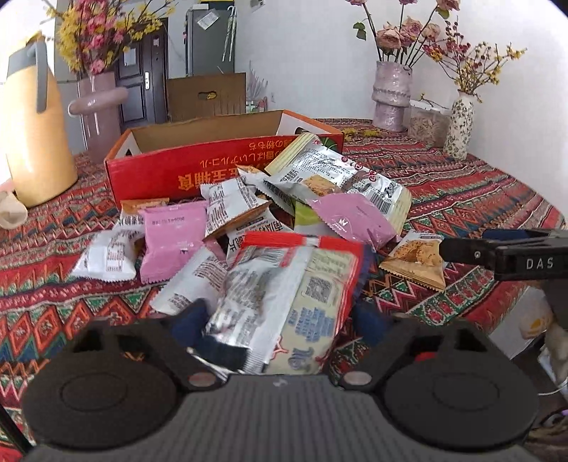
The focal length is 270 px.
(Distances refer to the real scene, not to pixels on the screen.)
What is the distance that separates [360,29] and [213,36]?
2594mm

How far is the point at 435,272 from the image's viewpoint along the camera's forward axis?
0.201 m

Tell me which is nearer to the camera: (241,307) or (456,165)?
(241,307)

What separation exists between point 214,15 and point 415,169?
3.090 meters

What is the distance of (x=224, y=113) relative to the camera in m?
1.188

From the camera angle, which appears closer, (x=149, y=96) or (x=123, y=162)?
(x=123, y=162)

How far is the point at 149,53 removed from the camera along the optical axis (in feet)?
10.806

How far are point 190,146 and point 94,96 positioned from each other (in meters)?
0.359

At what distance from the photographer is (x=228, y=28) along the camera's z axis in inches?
90.97

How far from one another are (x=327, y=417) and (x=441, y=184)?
478mm

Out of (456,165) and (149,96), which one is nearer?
(456,165)

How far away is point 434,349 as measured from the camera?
0.250 ft

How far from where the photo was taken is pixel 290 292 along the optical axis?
138mm

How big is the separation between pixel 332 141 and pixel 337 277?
26.3 centimetres

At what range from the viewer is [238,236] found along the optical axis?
0.220 m

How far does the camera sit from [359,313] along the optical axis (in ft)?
0.425

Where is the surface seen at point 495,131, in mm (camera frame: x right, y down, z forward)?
(631, -310, 544)

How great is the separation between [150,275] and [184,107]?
46.65 inches

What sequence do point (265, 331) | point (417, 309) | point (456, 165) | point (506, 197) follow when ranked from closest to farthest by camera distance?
point (265, 331) → point (417, 309) → point (506, 197) → point (456, 165)

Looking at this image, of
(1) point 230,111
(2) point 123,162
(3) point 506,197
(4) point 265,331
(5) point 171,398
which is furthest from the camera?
(1) point 230,111

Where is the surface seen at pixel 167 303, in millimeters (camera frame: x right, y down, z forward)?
(-72, 42, 154)

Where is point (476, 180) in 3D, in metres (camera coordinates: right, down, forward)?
(0.429, -0.124, 0.455)

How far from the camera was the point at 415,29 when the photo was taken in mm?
504
